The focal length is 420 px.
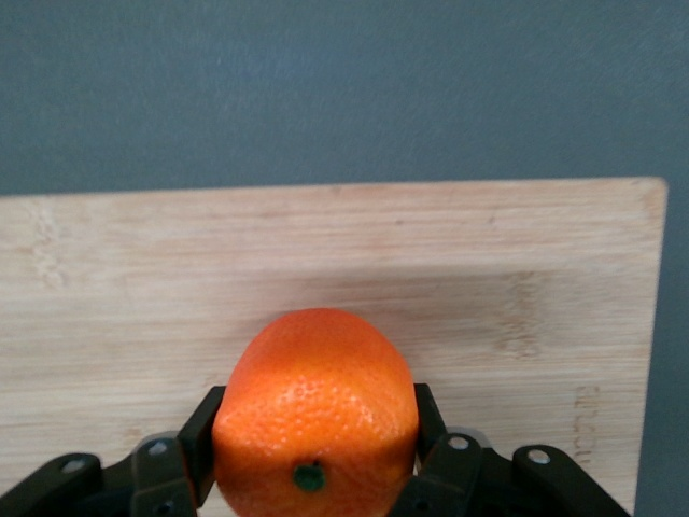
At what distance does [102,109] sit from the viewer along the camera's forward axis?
16.0 centimetres

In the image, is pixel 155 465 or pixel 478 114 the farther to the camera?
pixel 478 114

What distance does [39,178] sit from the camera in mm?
163

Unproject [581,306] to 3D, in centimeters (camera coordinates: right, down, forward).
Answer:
(9.3, 1.7, 16.5)

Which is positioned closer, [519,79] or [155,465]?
[155,465]

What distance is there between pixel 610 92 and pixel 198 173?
0.549 ft

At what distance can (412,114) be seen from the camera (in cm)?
16.4

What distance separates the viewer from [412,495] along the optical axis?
8.5 centimetres

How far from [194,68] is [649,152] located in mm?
185

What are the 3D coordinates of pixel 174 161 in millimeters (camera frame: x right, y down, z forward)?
(-68, -40, 164)

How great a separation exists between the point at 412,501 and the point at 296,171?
0.402 ft

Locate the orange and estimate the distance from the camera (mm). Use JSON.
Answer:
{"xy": [315, 410], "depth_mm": 113}

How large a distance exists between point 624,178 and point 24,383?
0.26 metres

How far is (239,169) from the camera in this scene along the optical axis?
16.5cm

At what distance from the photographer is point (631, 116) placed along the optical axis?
0.17 metres

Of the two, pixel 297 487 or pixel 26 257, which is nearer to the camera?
pixel 297 487

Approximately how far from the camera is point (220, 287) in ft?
0.53

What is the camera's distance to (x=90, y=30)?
0.15 meters
